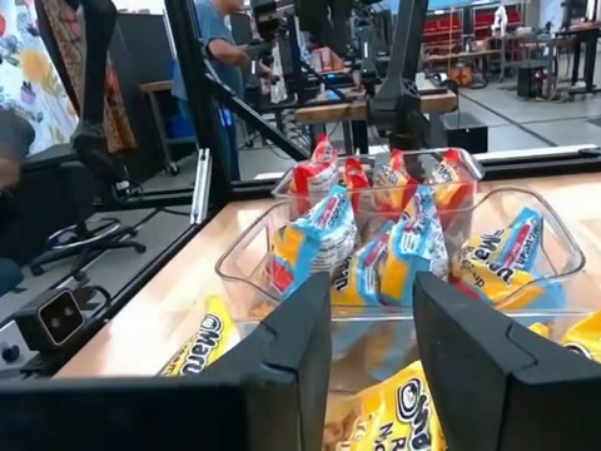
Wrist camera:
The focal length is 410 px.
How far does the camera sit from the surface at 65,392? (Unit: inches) 1.5 inches
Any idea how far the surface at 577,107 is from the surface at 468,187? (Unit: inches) 196.0 inches
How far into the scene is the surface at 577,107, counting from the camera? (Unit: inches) 167.8 inches
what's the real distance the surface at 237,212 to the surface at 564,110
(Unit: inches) 184.9 inches
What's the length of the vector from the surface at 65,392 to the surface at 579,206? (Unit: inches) 26.1 inches
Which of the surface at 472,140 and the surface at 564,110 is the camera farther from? The surface at 564,110
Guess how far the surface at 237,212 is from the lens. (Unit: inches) 30.0 inches
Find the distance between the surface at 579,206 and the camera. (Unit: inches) 21.6 inches
